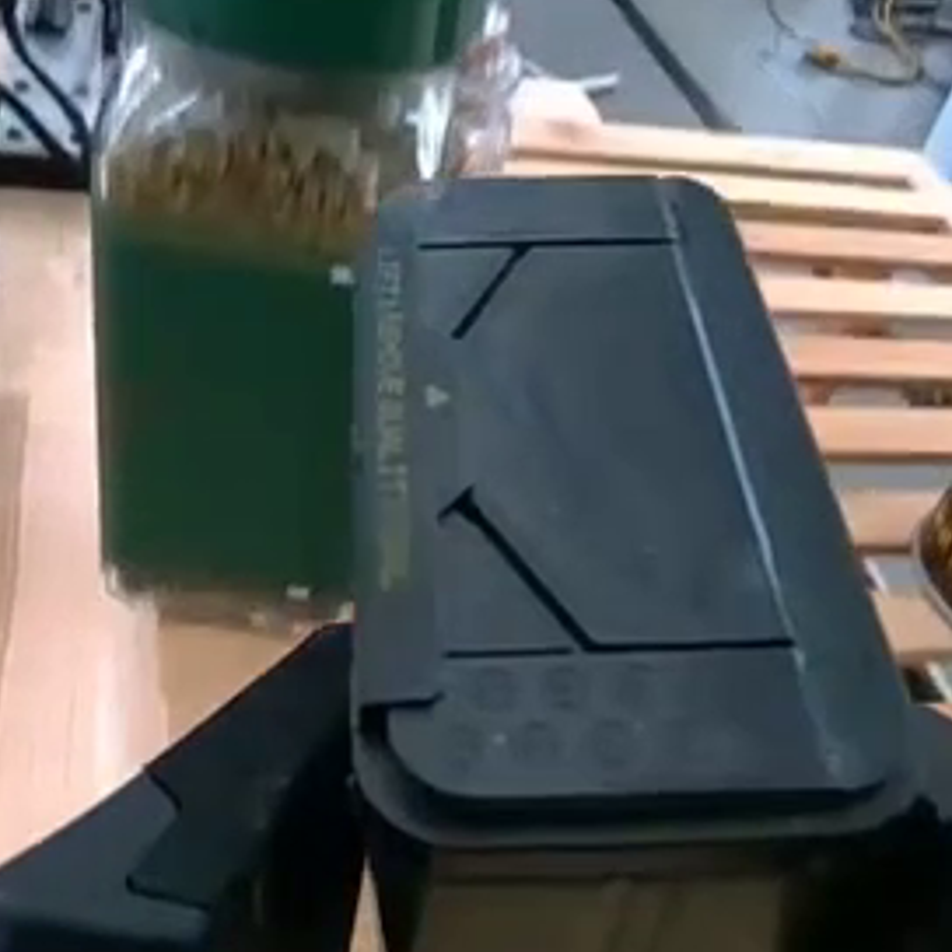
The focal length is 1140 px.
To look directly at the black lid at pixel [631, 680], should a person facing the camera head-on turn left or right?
left
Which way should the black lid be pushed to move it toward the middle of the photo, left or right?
left
